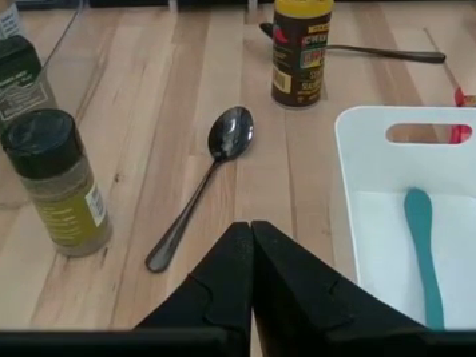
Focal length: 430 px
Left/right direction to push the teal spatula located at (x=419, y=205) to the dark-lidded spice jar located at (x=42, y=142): left.
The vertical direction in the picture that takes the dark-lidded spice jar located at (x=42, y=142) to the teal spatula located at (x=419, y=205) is down.
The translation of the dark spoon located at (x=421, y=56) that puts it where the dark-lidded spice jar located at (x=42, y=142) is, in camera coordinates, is 33 cm left, 10 cm down and 22 cm back.
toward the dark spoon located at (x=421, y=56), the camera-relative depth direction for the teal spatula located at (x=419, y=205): farther
